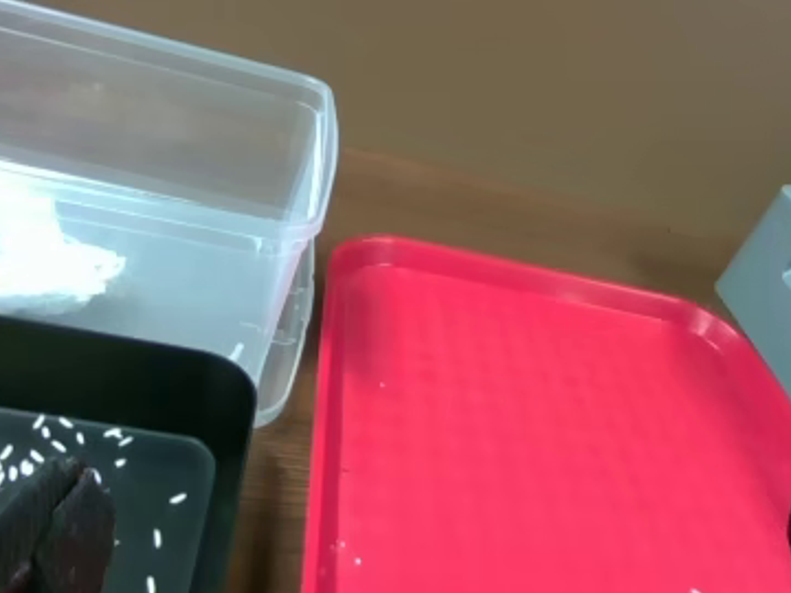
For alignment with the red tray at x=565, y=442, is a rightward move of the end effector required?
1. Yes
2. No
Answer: 1.
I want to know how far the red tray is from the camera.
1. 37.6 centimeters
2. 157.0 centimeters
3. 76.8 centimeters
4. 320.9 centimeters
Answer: 1.
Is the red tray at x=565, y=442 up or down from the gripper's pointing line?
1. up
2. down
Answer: 2.
